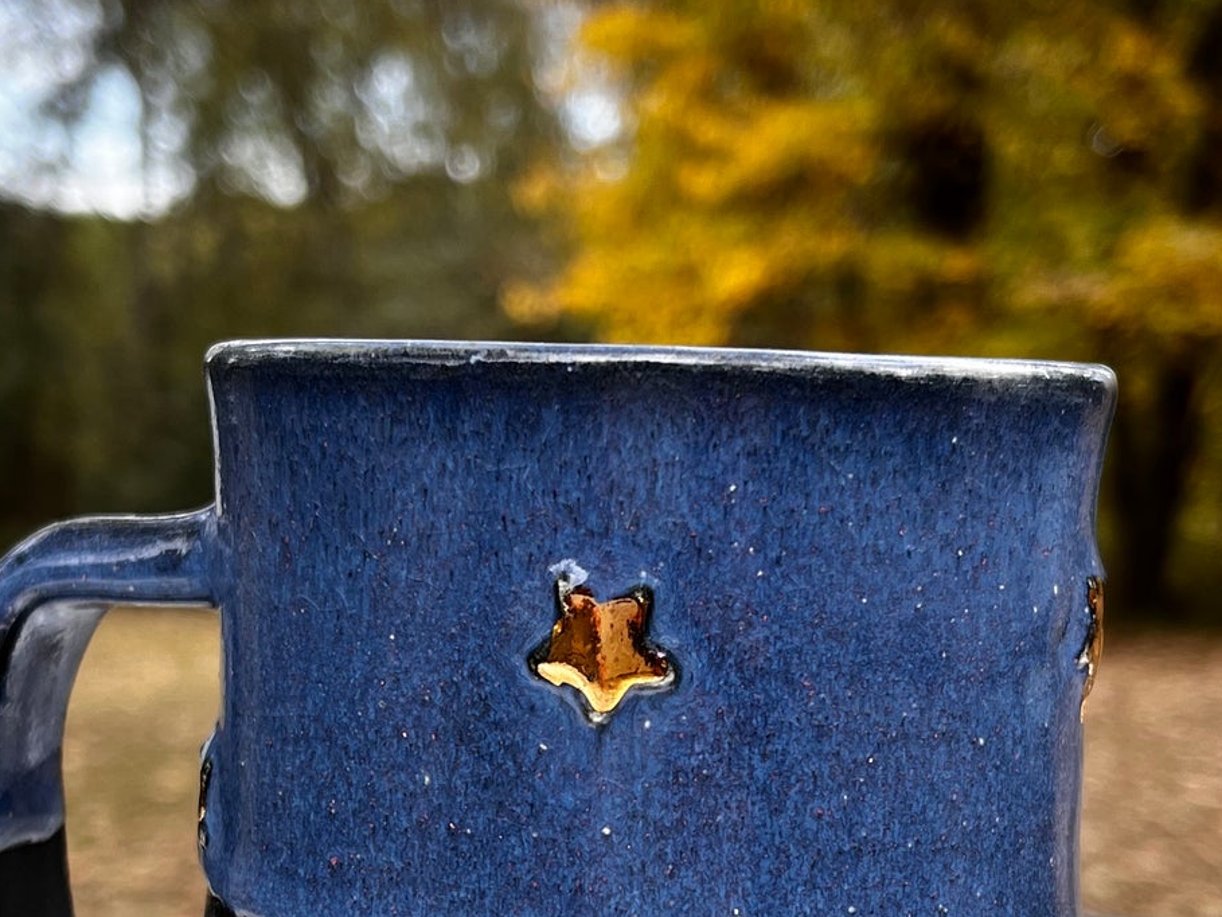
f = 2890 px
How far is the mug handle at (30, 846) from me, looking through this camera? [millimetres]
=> 304 millimetres or so.
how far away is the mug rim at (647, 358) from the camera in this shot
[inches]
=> It's about 9.8 inches away.
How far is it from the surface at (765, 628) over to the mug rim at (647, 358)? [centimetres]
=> Looks like 2.6 centimetres.
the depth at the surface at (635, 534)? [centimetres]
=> Estimated at 25.4 centimetres.
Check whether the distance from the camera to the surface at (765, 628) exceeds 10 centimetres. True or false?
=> True
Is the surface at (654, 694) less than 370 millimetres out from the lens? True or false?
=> True
